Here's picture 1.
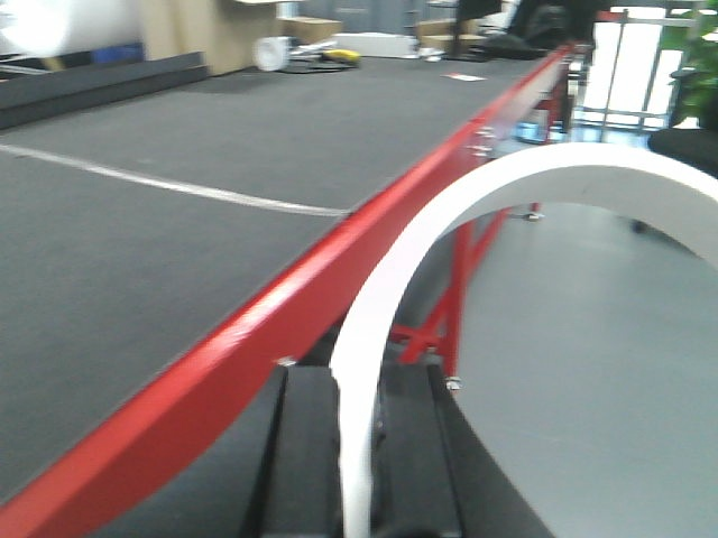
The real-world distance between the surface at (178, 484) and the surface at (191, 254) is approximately fifty-eight centimetres.
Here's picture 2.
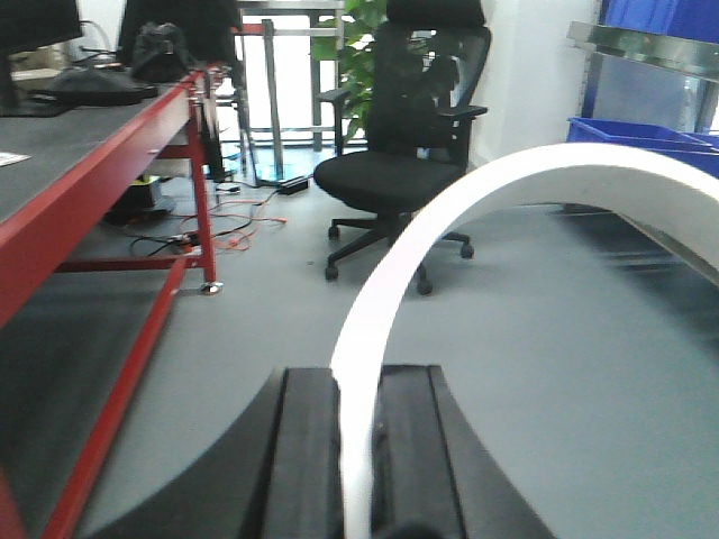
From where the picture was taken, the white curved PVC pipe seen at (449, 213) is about twelve centimetres away.
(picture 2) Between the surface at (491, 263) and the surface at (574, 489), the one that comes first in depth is the surface at (574, 489).
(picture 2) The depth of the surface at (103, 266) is two hundred eighteen centimetres.
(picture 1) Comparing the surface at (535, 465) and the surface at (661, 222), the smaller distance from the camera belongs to the surface at (661, 222).
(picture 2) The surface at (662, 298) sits two hundred seven centimetres from the camera.
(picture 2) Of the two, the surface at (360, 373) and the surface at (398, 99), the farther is the surface at (398, 99).
